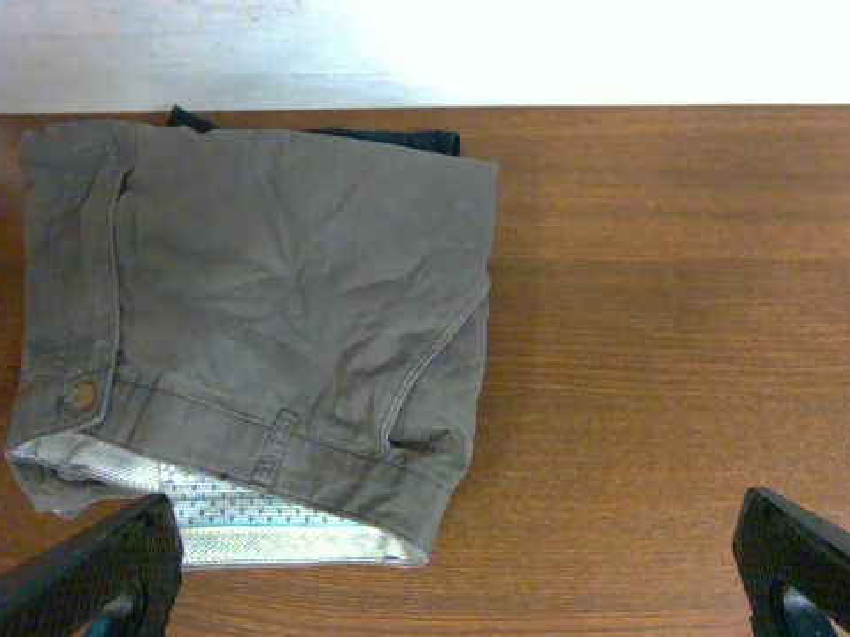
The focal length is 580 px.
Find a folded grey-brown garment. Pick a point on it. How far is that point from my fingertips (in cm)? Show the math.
Where the fingertips would meet: at (456, 524), depth ~ 9.5 cm
Folded grey-brown garment: at (264, 282), depth ~ 35.1 cm
Forward = object depth - fingertip depth = 35.1 - 9.5 = 25.6 cm
Right of the fingertips ~ -12.0 cm
Down from the fingertips ~ -5.7 cm
Distance = sqrt(forward**2 + right**2 + down**2) = sqrt(25.6**2 + (-12.0)**2 + (-5.7)**2) = 28.8 cm
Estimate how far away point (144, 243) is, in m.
0.35
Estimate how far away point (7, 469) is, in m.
0.40
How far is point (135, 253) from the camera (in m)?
0.35
